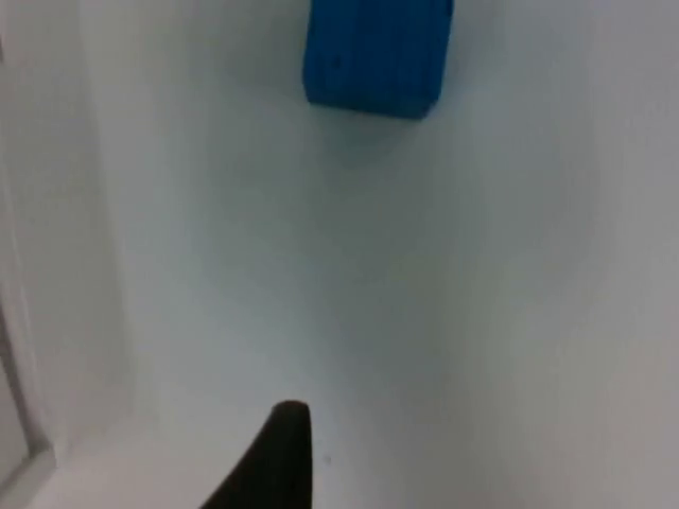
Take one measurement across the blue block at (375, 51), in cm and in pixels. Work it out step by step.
True size ~ 4.7 cm
Edges: (307, 43), (445, 61)
Size in the image = sqrt((445 - 307)**2 + (61 - 43)**2) = 139 px
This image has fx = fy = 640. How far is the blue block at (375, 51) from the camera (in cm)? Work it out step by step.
Depth = focal length * true size / size in the image = 640 * 4.7 / 139 = 21.6 cm
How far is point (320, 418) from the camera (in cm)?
27.8
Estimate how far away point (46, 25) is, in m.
0.269
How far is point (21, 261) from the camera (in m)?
0.275
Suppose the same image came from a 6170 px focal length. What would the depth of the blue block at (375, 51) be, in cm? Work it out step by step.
Depth = focal length * true size / size in the image = 6170 * 4.7 / 139 = 208.6 cm
